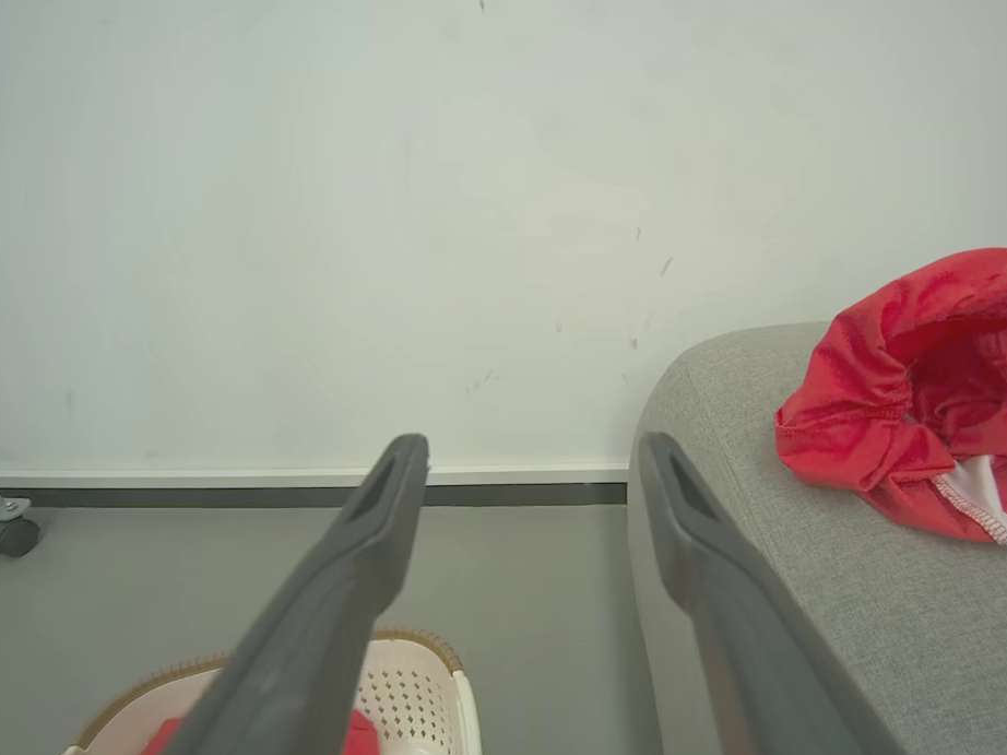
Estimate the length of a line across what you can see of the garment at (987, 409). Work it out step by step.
Actual size ≈ 13.4 cm
Edges: (976, 541), (1001, 248)
Size in the image = √((1001 − 976)² + (541 − 248)²) = 294 px
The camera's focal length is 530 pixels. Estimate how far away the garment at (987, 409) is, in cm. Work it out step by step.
Distance from the camera = focal length × actual size / size in the image = 530 × 13.4 / 294 = 24.2 cm
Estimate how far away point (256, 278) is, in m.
0.602
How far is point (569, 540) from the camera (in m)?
0.718
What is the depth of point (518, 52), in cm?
47.8
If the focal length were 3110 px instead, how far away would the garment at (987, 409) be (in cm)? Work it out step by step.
Distance from the camera = focal length × actual size / size in the image = 3110 × 13.4 / 294 = 141.7 cm
